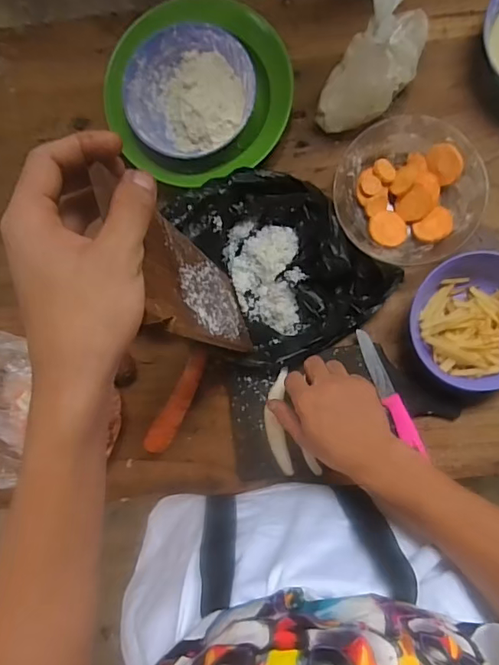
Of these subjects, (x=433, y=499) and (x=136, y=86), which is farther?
(x=136, y=86)

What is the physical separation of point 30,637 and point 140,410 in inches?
14.45

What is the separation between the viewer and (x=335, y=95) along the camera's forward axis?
591mm

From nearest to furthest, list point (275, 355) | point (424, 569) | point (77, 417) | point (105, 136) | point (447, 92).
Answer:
point (77, 417), point (105, 136), point (424, 569), point (275, 355), point (447, 92)

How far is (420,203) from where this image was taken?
1.933 ft

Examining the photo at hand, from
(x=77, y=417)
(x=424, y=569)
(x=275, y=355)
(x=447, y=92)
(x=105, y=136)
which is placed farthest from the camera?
(x=447, y=92)

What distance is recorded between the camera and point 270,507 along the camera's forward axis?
0.477 m

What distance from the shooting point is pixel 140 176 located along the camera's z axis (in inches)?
10.83

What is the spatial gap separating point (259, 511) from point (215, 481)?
0.416 ft

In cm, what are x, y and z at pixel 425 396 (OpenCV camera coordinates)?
(21.0, 7.9, 57.8)

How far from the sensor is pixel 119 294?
9.68 inches

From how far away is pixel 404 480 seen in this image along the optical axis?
38.6 cm

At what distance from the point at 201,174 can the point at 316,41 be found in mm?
239

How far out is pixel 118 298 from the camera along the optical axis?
245 mm

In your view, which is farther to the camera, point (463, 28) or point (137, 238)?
point (463, 28)

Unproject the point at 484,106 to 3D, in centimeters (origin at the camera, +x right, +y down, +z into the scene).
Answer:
(29.1, -27.5, 63.8)

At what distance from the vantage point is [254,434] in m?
0.575

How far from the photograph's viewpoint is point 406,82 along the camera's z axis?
629mm

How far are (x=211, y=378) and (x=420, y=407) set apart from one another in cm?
25.3

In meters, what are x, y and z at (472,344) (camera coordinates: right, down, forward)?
(0.249, 0.016, 0.545)

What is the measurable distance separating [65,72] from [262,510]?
607 millimetres

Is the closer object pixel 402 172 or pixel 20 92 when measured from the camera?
pixel 402 172

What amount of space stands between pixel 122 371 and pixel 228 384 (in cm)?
12.8
